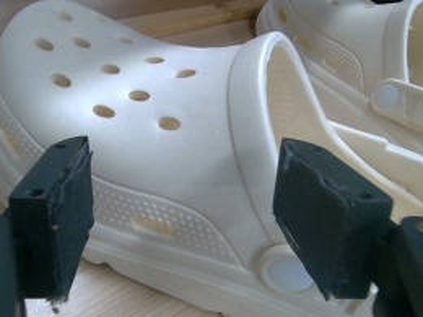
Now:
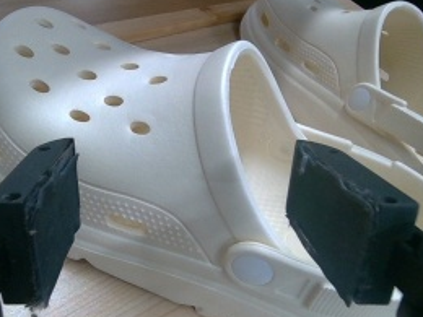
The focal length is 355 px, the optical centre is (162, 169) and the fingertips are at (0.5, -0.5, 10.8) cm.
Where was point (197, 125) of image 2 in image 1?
[232, 120]
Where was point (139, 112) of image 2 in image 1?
[167, 108]
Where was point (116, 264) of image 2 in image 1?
[140, 268]
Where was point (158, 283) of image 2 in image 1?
[185, 289]
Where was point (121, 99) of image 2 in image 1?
[147, 94]
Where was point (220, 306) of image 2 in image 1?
[250, 313]
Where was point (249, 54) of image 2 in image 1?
[282, 46]
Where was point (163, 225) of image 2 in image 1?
[193, 227]
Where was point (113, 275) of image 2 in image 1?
[135, 280]
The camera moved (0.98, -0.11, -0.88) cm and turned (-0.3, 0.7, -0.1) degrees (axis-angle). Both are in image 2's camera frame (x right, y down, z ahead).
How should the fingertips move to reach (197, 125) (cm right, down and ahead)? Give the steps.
In image 1: (232, 120)
Lens distortion: small
Without the rotation = (232, 120) rotated by (0.3, -0.7, 0.1) degrees = (228, 118)
Parallax in x = 228 − 197 = 31 px
Pixels from centre = 228 − 162 = 66 px
Depth = (focal length × move right − pixels from centre × move ahead) / parallax = (355 × 0.98 − 66 × (-0.88)) / 31 = (347.9 − (-58.08)) / 31 = 405.98 / 31 = 13.1 cm
Right of the camera = (x − centre x) × depth / focal length = (197 − 162) × 13.1 / 355 = 1.3 cm
Down from the camera = (y − centre y) × depth / focal length = (125 − 169) × 13.1 / 355 = -1.6 cm
From the fingertips = (right, down, depth) − fingertips = (1.3, -1.6, 13.1) − (0.5, -0.5, 10.8) = (0.8, -1.1, 2.3) cm
Would closing now pinch that exact spot? no
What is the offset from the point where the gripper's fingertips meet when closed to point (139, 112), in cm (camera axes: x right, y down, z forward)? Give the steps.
In image 1: (167, 108)
Lens distortion: small
Without the rotation = (167, 108) rotated by (0.3, -0.7, 0.1) degrees = (163, 106)
Parallax in x = 163 − 139 = 24 px
Pixels from centre = 163 − 162 = 1 px
Depth = (focal length × move right − pixels from centre × move ahead) / parallax = (355 × 0.98 − 1 × (-0.88)) / 24 = (347.9 − (-0.88)) / 24 = 348.78 / 24 = 14.5 cm
Right of the camera = (x − centre x) × depth / focal length = (139 − 162) × 14.5 / 355 = -0.9 cm
Down from the camera = (y − centre y) × depth / focal length = (112 − 169) × 14.5 / 355 = -2.3 cm
From the fingertips = (right, down, depth) − fingertips = (-0.9, -2.3, 14.5) − (0.5, -0.5, 10.8) = (-1.4, -1.8, 3.7) cm
Would closing now pinch that exact spot? no
